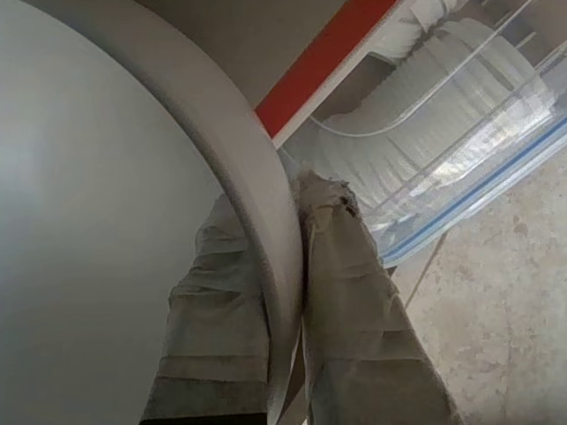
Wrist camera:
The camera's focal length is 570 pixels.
[request] pixel (375, 2) vs pixel (429, 229), which is further away
[reply] Pixel (429, 229)
[request] Can you tell me whether pixel (458, 287) or pixel (371, 18) is closer to the camera?
[reply] Pixel (371, 18)
[request] Estimate the camera's range to pixel (518, 227). Round it.
[reply] About 61 cm
[request] Say how far pixel (375, 2) is from pixel (429, 229). Round it.
[reply] About 22 cm
[request] Give the depth of pixel (464, 85) relative to the camera. Round it.
[reply] About 32 cm
[request] distance camera pixel (476, 169)
Round it.
[reply] About 32 cm
